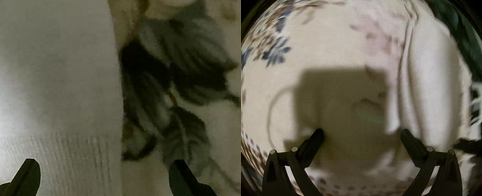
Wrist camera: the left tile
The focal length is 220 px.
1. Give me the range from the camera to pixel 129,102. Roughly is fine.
around 13 cm
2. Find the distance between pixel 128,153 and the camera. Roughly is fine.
around 14 cm
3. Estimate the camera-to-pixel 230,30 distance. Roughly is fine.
around 10 cm
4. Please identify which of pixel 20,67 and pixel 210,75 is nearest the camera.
pixel 210,75
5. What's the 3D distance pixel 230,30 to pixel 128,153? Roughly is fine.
around 9 cm
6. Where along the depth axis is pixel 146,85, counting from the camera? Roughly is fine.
around 12 cm
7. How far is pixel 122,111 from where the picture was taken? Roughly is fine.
around 13 cm
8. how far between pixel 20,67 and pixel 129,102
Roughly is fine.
around 8 cm
